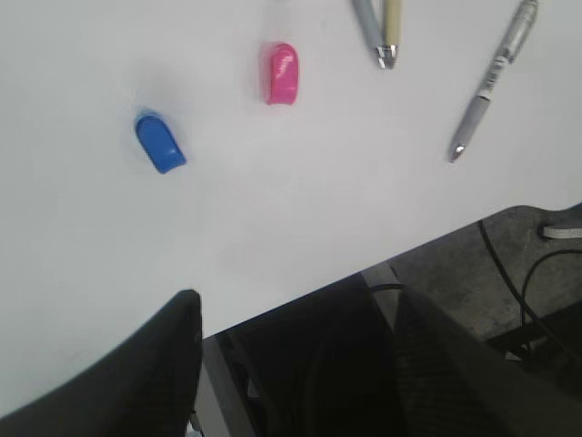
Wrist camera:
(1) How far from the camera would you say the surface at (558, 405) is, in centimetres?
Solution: 6.9
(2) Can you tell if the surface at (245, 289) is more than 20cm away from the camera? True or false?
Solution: true
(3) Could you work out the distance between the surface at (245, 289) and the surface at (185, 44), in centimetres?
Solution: 17.9
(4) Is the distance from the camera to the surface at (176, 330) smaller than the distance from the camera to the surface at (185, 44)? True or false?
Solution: true
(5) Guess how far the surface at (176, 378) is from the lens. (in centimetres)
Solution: 9.7
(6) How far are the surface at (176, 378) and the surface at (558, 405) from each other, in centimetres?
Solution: 7.2
